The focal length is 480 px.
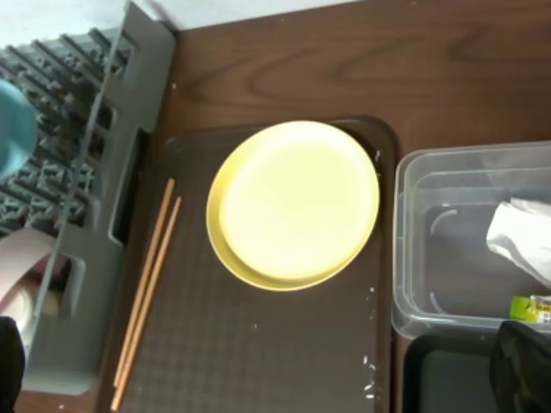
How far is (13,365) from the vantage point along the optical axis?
9.3cm

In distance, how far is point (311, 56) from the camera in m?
0.57

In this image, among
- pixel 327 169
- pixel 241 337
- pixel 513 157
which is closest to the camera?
pixel 513 157

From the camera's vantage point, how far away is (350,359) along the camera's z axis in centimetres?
43.7

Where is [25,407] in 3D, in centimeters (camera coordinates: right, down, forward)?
(-28.8, 23.2, 53.8)

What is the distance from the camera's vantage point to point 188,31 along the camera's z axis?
2.174 ft

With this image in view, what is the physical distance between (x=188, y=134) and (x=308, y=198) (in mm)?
190

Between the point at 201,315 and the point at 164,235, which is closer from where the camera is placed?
the point at 201,315

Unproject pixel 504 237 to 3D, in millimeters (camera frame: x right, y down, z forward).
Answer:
(195, 27, 416)

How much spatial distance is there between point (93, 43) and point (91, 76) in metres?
0.05

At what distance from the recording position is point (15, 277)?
0.45 m

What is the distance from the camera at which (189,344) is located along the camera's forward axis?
1.624ft

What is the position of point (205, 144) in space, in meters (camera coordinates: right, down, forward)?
(-0.086, -0.076, 0.576)

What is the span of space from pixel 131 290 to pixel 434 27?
453 millimetres

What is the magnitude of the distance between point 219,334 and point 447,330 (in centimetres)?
21.8

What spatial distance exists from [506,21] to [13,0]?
643 mm

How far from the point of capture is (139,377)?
50.2 cm

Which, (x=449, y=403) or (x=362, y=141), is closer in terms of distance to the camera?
(x=449, y=403)

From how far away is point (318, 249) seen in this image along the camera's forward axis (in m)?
0.48

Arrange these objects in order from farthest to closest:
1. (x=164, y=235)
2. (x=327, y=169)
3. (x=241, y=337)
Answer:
(x=164, y=235) → (x=327, y=169) → (x=241, y=337)

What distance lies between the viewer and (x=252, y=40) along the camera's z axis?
2.021ft

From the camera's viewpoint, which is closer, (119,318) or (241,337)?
(241,337)

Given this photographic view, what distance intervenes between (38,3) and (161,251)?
16.26 inches
